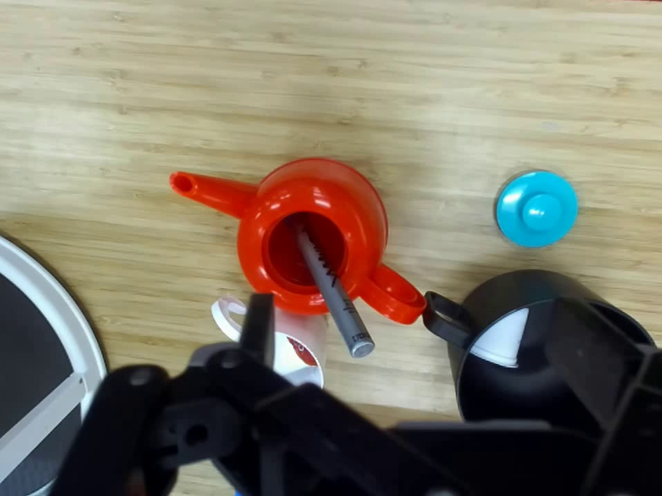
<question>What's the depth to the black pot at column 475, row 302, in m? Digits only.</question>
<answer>0.375</answer>
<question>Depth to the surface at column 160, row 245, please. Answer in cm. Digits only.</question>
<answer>42.6</answer>
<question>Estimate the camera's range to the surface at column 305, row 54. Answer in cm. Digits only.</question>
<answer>37.5</answer>
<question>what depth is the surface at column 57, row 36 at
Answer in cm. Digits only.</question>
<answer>38.8</answer>
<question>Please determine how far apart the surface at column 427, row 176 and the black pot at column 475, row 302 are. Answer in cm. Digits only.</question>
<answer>10.2</answer>
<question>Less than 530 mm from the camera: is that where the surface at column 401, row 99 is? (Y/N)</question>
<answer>Y</answer>
